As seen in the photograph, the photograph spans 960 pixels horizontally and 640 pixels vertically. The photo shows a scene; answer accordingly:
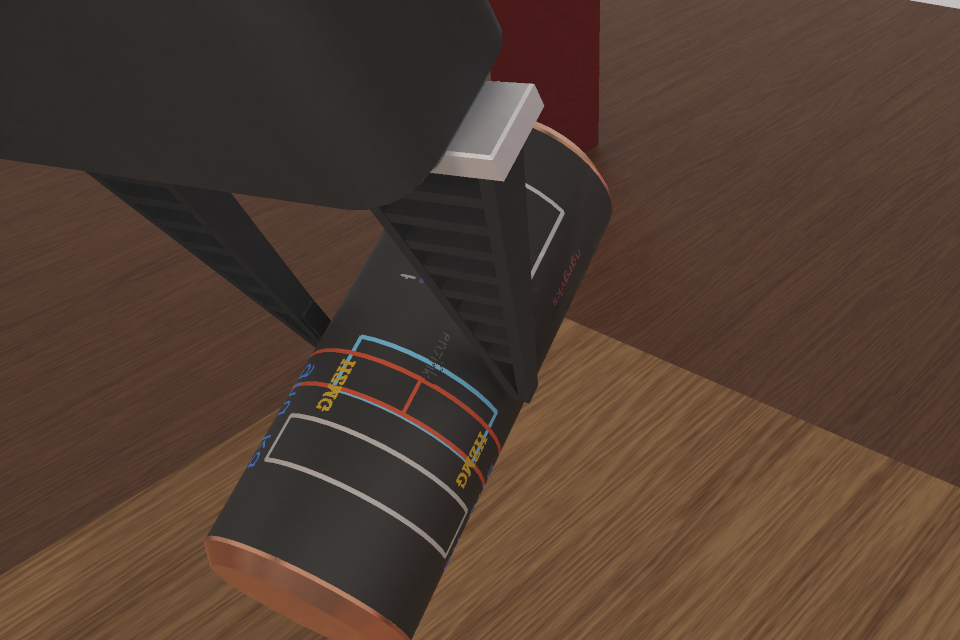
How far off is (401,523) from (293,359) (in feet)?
6.890

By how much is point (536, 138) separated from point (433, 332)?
60mm

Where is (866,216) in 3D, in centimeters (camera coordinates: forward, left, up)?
(271.5, -95.5, 25.6)

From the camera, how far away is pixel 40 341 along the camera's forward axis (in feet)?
7.918

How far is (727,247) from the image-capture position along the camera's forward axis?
2.618 m

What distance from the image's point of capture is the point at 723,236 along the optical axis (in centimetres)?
266.4

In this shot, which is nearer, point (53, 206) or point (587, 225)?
point (587, 225)

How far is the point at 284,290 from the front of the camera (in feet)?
0.894

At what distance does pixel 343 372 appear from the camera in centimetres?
25.3

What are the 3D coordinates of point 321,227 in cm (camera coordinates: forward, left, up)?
(280.5, 40.4, 23.6)

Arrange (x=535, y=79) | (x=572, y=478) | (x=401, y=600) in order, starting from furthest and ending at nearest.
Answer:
1. (x=535, y=79)
2. (x=572, y=478)
3. (x=401, y=600)

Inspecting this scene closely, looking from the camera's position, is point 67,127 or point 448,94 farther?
point 67,127

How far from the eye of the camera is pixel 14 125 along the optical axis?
7.91 inches

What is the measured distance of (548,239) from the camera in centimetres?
27.4

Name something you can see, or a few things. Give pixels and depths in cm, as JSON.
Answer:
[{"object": "can", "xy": [396, 429], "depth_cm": 24.5}]

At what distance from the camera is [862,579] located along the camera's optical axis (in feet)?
1.973

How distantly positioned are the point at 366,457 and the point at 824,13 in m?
4.180

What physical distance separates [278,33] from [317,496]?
12.2 cm
